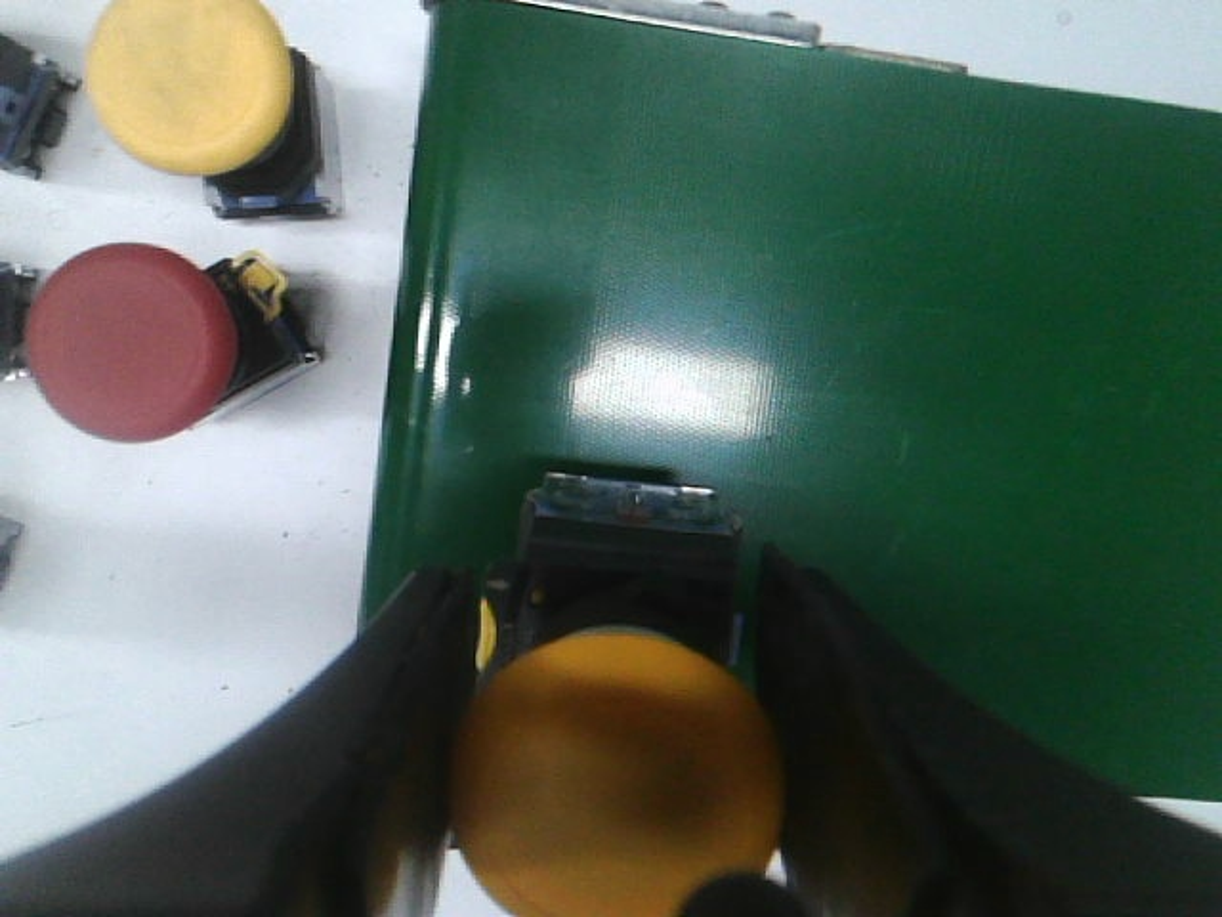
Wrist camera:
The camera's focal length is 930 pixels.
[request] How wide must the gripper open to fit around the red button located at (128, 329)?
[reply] 38mm
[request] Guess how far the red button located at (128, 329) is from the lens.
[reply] 178mm
